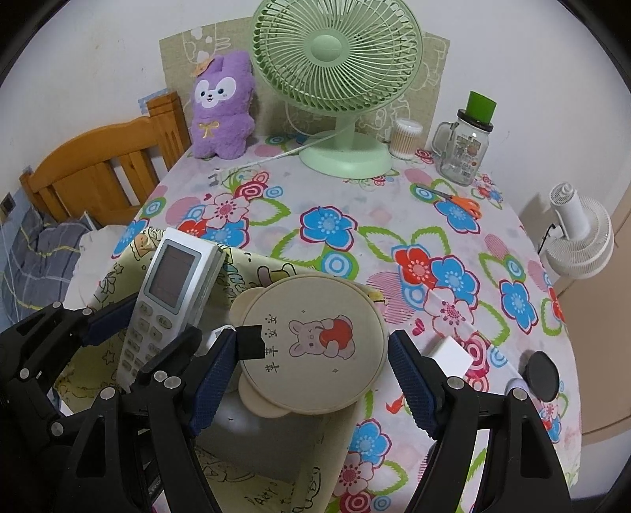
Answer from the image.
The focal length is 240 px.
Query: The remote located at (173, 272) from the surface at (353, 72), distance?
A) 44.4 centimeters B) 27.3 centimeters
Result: B
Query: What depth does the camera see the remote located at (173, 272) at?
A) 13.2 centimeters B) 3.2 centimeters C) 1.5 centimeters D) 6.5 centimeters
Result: A
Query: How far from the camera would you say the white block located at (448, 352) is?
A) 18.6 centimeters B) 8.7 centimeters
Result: A
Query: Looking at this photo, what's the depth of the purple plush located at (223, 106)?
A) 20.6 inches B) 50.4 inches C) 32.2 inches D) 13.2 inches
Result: D
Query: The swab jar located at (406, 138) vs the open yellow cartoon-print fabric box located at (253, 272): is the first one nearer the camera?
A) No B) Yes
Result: A
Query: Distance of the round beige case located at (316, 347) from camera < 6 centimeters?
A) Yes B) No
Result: B
